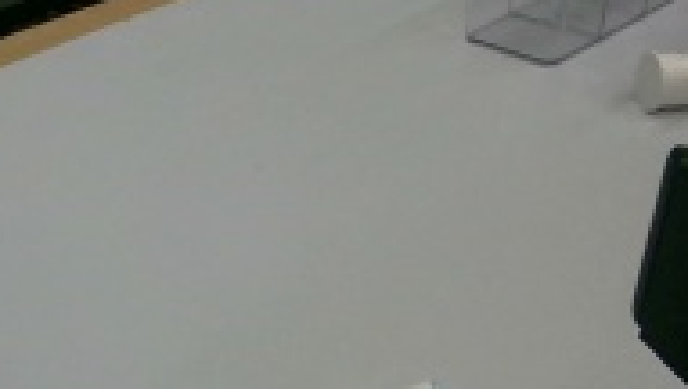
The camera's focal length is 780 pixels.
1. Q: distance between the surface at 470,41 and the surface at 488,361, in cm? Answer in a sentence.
Between the surface at 470,41 and the surface at 488,361, the distance is 24.6 cm.
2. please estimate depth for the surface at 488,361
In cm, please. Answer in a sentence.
The depth of the surface at 488,361 is 25.9 cm.
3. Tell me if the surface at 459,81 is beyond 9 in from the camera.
Yes
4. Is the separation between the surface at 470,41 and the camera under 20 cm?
No
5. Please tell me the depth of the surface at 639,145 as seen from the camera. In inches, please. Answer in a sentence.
The range from the camera to the surface at 639,145 is 14.2 in.
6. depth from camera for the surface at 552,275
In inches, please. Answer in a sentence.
From the viewpoint of this photo, the surface at 552,275 is 11.5 in away.
